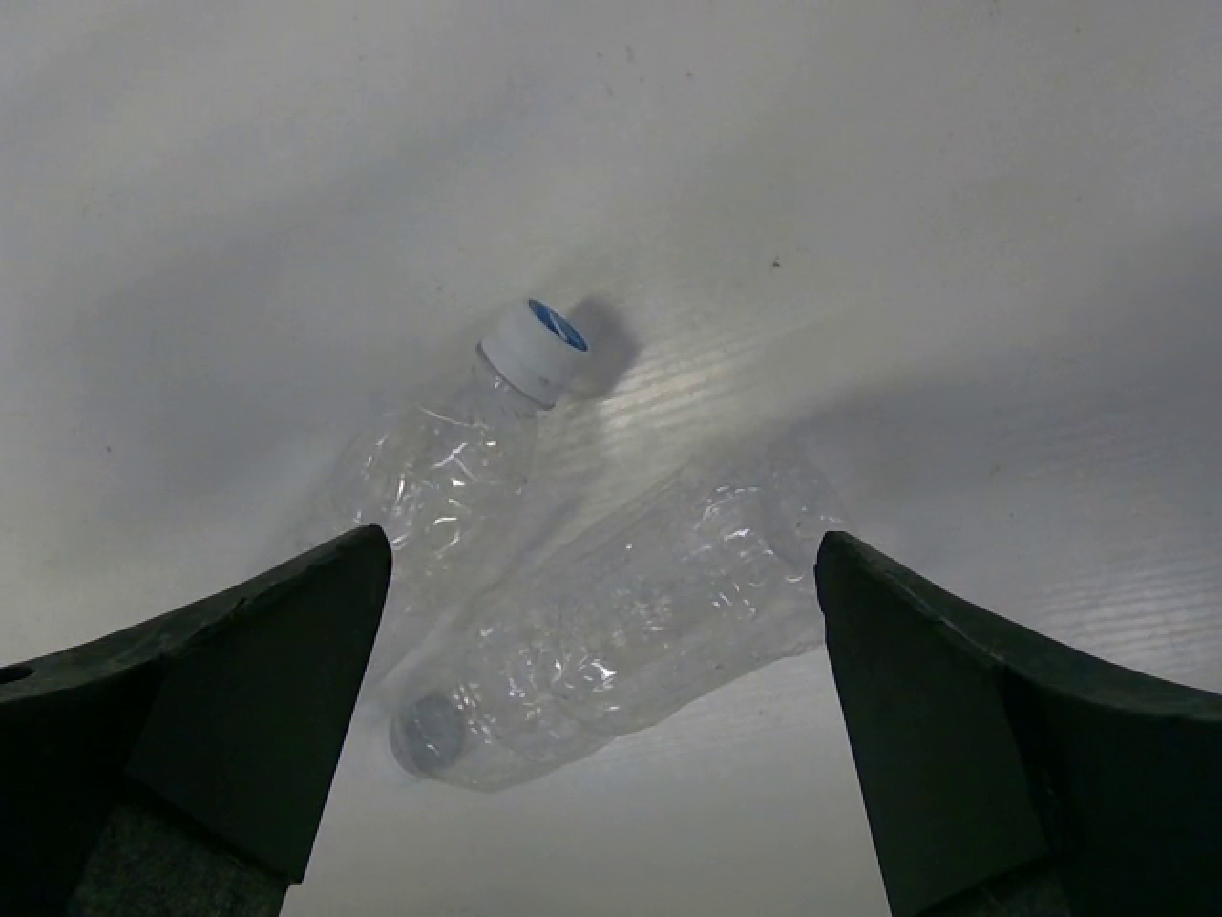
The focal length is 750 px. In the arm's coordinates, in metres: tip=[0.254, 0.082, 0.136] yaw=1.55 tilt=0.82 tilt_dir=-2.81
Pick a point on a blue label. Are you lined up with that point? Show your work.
Blue label: at (545, 314)
Spot straight below the gripper: (732, 471)
Offset right in the image ≈ -0.054 m
Offset up in the image ≈ 0.053 m
Image right, in the arm's axes = (cos(yaw), sin(yaw)) = (cos(1.55), sin(1.55)) = (0.021, 1.000)
Image up, in the arm's axes = (-sin(yaw), cos(yaw)) = (-1.000, 0.021)
Move = offset right × image right + offset up × image up = -0.054 × (0.021, 1.000) + 0.053 × (-1.000, 0.021) = (-0.054, -0.053) m
New position = tip + move = (0.254, 0.082) + (-0.054, -0.053) = (0.200, 0.029) m
Length of the move = √((-0.054)² + (-0.053)²) = 0.076 m
Lined up (within 0.02 m)? 0.076 ≥ 0.02, so no
